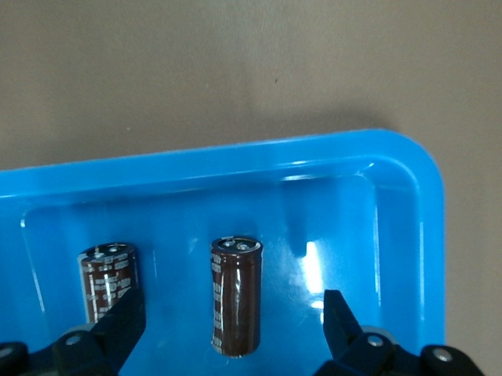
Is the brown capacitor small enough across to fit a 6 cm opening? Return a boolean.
true
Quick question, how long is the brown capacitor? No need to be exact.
7 cm
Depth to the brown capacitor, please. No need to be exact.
16 cm
